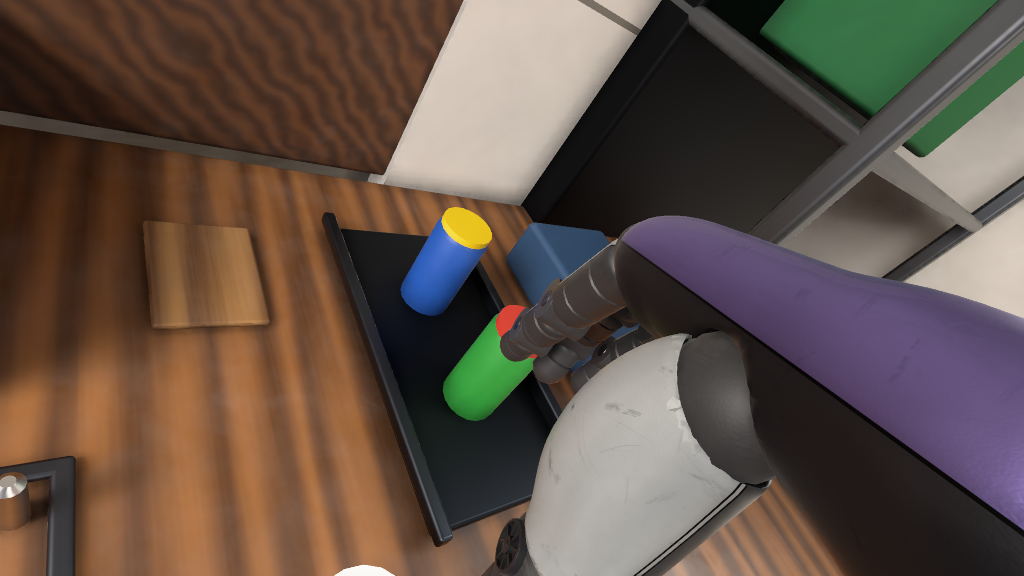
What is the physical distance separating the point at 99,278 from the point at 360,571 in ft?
1.252

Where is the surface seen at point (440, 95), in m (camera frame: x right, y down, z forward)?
(-0.104, -0.280, 0.714)

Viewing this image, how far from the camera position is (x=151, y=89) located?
0.554m

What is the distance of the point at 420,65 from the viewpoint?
675 millimetres

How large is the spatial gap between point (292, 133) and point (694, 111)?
67.6 cm

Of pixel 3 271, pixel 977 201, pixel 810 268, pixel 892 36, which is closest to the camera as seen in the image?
pixel 810 268

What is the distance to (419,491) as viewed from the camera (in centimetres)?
44.9

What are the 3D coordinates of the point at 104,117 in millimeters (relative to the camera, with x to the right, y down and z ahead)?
(-461, -193, 555)

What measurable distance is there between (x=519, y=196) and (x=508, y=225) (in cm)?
9.4

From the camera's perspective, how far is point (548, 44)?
72.7cm

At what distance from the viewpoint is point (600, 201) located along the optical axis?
98.1 cm

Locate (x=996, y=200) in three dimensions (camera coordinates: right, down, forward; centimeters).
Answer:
(114.8, -20.7, 116.4)

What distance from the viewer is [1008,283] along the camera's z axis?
1.247 meters

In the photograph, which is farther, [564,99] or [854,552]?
[564,99]

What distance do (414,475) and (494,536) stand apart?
0.342 ft

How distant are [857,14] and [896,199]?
3.141 feet

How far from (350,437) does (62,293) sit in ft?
0.906

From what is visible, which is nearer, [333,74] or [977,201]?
[333,74]

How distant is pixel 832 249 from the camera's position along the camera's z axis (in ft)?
5.046

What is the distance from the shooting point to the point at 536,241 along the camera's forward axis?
2.486 feet

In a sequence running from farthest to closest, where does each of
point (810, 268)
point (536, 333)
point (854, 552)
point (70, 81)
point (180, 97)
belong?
point (180, 97) > point (70, 81) > point (536, 333) > point (810, 268) > point (854, 552)

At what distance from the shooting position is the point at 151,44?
0.522m

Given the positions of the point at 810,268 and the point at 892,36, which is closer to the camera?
the point at 810,268
